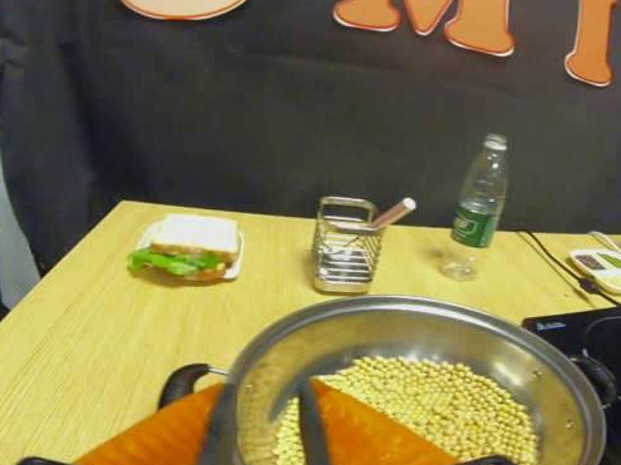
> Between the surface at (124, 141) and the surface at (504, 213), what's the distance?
848 mm.
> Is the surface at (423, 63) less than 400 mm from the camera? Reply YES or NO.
NO.
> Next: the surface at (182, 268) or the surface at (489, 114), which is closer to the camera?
The surface at (182, 268).
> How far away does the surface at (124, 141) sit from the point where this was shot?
729 mm.
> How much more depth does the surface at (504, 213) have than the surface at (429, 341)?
491 mm.
